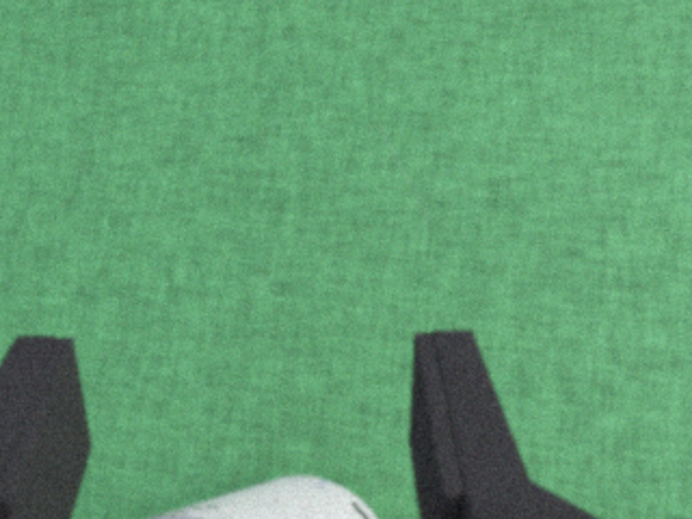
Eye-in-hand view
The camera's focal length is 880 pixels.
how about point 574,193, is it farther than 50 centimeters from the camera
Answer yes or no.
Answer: no
